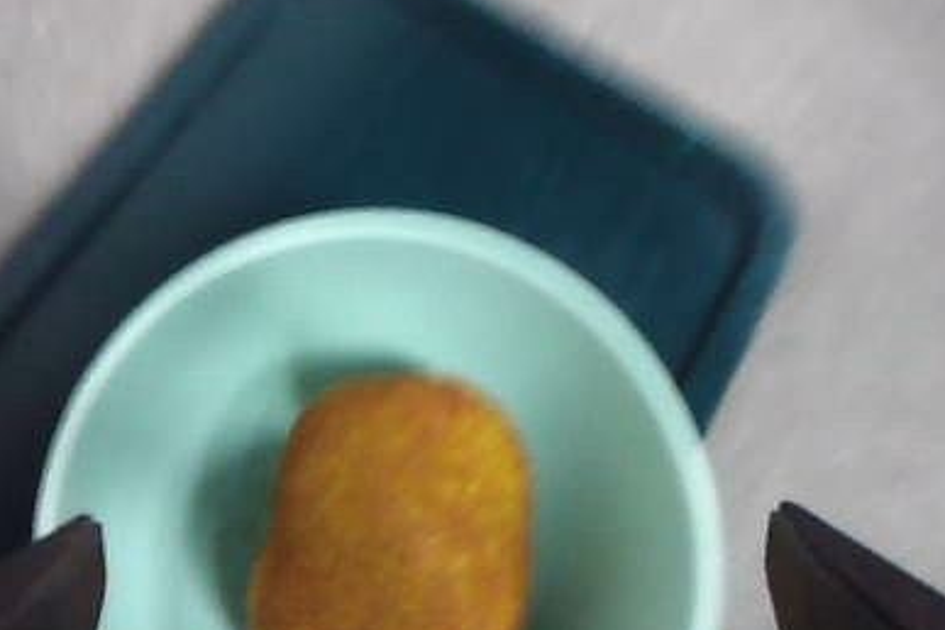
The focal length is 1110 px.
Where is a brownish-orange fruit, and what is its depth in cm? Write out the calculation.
Pixel: (387, 548)
Edge pixels: (270, 520), (528, 583)
Size in pixels = √((528 − 270)² + (583 − 520)²) = 266 px
Real size ≈ 5.3 cm
Distance = focal length × real size / size in pixels = 1110 × 5.3 / 266 = 22.1 cm
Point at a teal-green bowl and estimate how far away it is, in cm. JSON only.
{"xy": [616, 423], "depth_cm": 22.9}
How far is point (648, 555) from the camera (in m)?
0.222
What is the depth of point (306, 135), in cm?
28.8
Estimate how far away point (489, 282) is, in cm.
23.5
